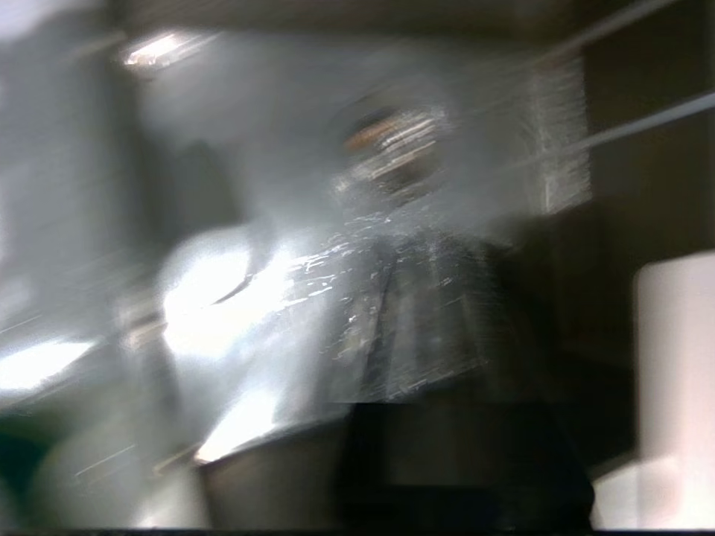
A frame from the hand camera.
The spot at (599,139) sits 0.527 m from the camera.
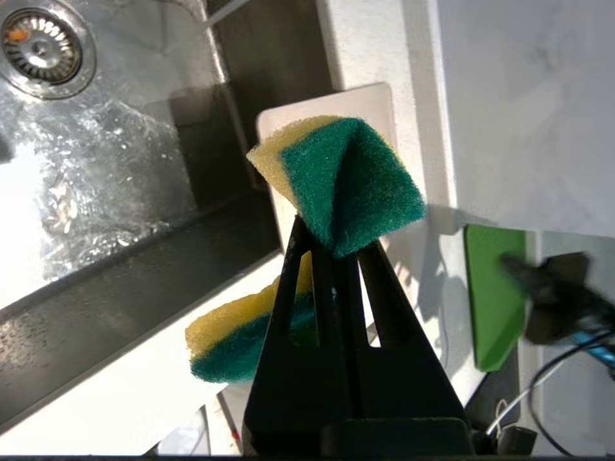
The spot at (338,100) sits 0.510 m from the camera.
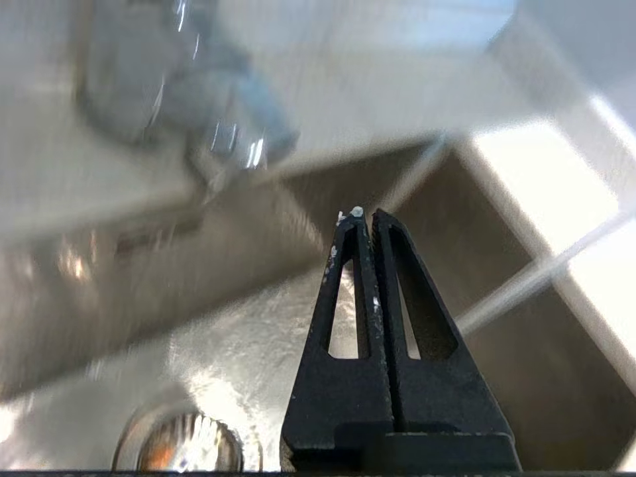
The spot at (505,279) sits 0.363 m from the camera.
